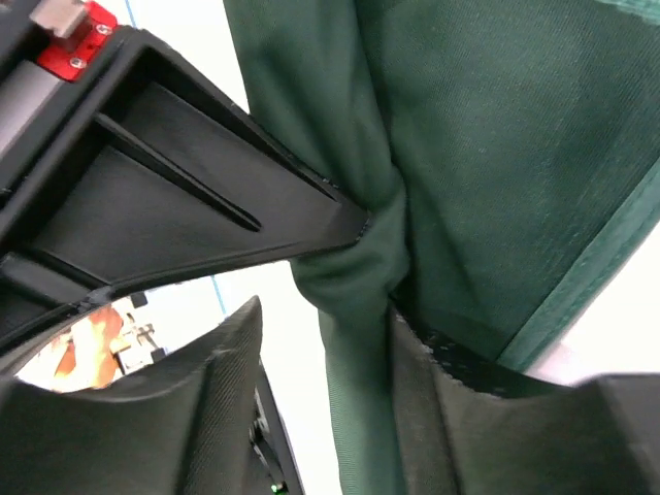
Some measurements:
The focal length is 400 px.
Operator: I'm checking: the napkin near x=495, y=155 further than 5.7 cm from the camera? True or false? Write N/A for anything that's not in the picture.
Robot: True
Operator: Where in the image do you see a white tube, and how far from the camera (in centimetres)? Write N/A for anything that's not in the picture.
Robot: N/A
